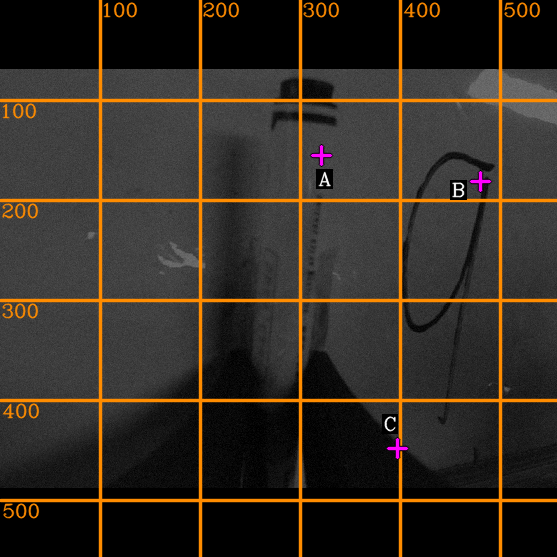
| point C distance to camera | 7.3 centimeters |
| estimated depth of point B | 16.0 centimeters |
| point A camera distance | 9.5 centimeters |
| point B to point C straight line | 11.9 centimeters |
